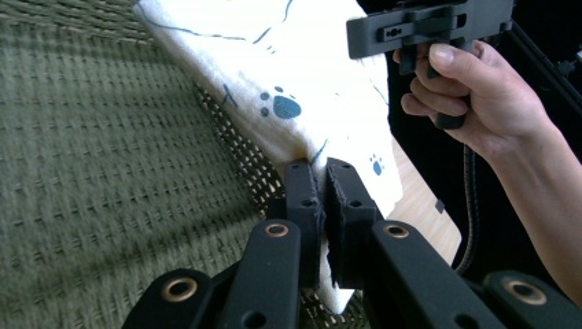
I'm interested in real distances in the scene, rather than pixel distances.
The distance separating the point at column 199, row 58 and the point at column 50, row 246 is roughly 19 centimetres.
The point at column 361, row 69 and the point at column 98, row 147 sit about 22 centimetres from each other.
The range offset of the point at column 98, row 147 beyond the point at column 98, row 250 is 4 centimetres.
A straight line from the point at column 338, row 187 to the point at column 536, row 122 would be 23 centimetres long.
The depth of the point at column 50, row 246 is 20 centimetres.
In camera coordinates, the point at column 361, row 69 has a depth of 20 centimetres.
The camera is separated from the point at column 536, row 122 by 23 centimetres.
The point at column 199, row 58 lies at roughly 10 centimetres from the camera.
